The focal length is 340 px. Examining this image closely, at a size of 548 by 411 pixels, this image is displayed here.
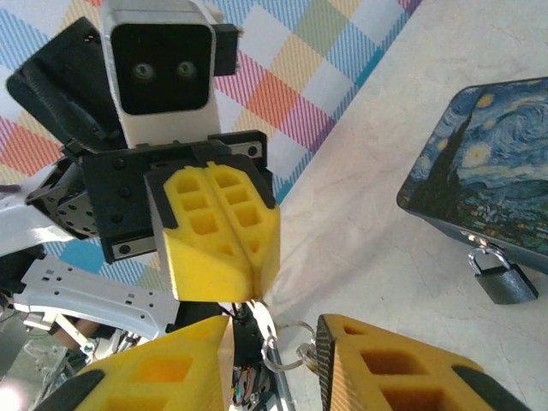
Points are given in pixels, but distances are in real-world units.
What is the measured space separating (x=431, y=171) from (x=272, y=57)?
0.491 meters

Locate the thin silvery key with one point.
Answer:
(270, 341)

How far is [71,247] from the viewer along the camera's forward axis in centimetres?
71.6

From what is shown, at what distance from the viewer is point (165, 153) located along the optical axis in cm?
16.5

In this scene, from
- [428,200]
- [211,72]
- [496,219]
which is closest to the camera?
[211,72]

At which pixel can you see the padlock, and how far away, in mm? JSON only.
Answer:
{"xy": [502, 279], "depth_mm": 255}

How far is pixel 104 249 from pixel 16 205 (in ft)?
0.551

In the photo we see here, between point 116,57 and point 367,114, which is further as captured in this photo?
point 367,114

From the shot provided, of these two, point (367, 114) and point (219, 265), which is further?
point (367, 114)

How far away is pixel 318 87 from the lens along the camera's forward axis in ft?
2.384

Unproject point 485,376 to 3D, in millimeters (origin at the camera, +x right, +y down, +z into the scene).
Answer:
(39, 31, 61)

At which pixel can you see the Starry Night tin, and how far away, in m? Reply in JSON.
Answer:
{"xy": [487, 172], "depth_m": 0.251}

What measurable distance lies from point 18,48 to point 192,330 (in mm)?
703

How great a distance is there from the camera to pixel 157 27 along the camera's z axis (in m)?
0.131

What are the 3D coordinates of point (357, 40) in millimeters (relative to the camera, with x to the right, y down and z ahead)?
(185, -351, 706)

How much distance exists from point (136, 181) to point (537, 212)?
0.782 ft

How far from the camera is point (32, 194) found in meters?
0.285

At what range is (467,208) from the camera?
252mm

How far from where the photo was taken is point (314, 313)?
1.522 ft

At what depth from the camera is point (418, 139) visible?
0.450m
